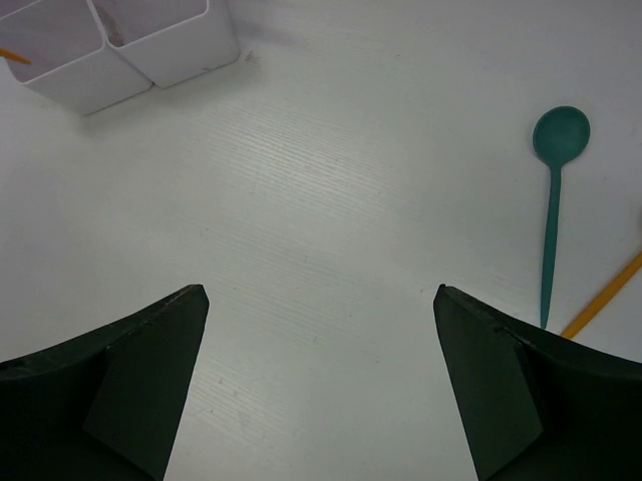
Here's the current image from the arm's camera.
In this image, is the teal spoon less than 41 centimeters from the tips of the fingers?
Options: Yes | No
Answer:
Yes
